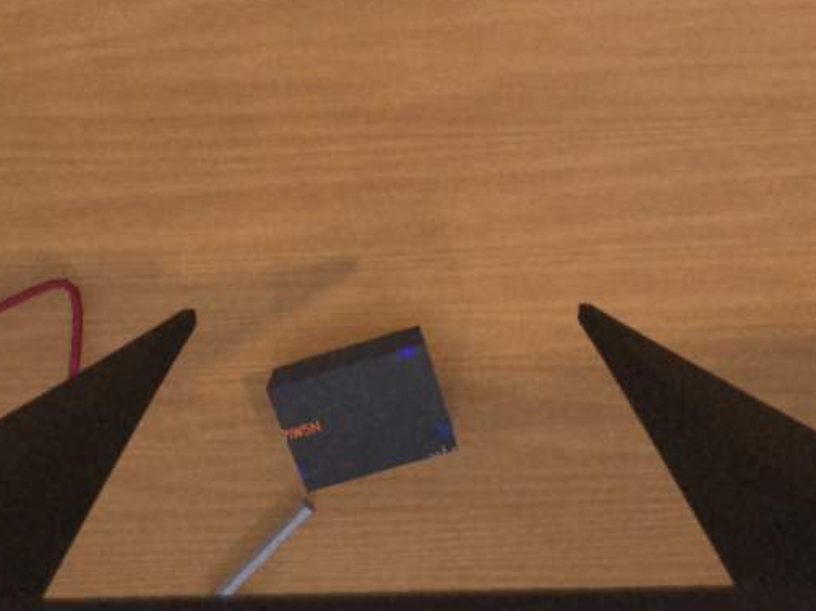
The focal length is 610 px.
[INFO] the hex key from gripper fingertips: 19.4 cm
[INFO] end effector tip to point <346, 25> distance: 13.6 cm
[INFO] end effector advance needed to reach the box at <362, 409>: 7.4 cm
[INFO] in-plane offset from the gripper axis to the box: left 1.1 cm, then down 7.9 cm
